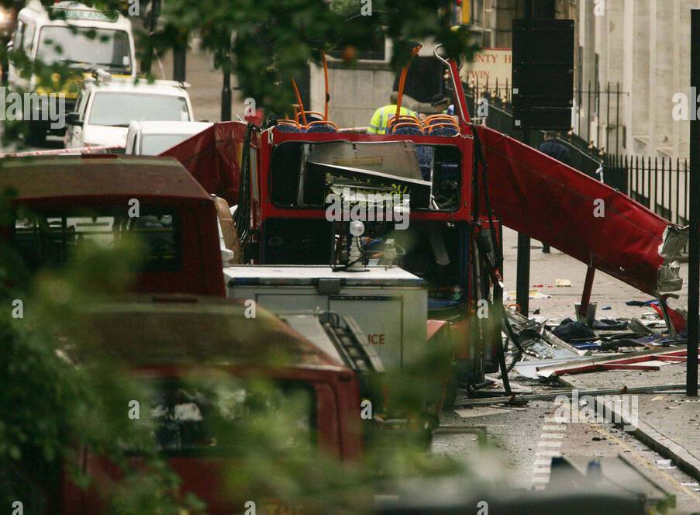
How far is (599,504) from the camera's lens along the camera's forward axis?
5260 mm

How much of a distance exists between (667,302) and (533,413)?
16.1ft

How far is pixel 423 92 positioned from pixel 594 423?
23777 millimetres

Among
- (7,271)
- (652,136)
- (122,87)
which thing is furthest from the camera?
(652,136)

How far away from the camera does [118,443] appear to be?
4761mm

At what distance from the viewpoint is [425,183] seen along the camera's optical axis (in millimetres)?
16848

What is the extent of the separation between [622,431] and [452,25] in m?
9.99

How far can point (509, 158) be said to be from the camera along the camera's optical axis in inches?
749

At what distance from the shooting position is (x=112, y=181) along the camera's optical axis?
40.5 feet

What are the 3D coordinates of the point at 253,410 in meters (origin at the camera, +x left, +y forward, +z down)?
(0.21, 3.75, 0.34)

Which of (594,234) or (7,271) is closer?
(7,271)

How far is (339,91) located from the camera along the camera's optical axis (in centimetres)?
4226

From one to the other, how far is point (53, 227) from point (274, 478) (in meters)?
4.11

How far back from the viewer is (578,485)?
6.13 metres

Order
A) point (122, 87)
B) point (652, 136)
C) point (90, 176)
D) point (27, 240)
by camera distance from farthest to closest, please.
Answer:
point (652, 136)
point (122, 87)
point (90, 176)
point (27, 240)

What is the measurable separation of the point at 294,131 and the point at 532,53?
6050 mm

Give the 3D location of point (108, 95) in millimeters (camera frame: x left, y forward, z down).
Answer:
(4297, 30088, -2881)

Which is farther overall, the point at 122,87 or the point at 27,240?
the point at 122,87

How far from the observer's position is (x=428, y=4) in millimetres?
6467

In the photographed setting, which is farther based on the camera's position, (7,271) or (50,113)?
(50,113)

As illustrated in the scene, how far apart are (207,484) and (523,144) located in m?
14.4

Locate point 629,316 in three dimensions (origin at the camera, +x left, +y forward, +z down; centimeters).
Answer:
(-375, 2258, 80)

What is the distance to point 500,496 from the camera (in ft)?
13.6
